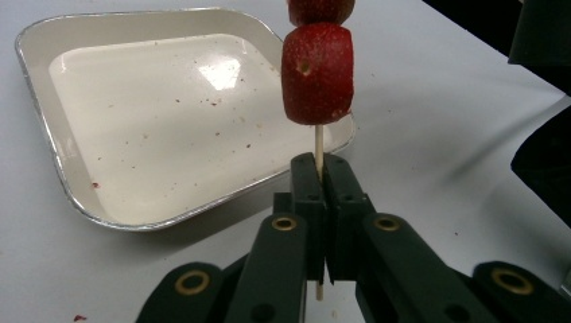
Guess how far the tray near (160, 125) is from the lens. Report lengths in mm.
156 millimeters
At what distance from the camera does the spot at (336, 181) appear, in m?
0.085 meters
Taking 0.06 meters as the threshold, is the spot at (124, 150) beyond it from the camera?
yes
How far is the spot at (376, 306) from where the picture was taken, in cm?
6.5 centimeters
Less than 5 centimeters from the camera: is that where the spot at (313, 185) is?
no
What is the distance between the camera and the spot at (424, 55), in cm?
31.3 centimeters
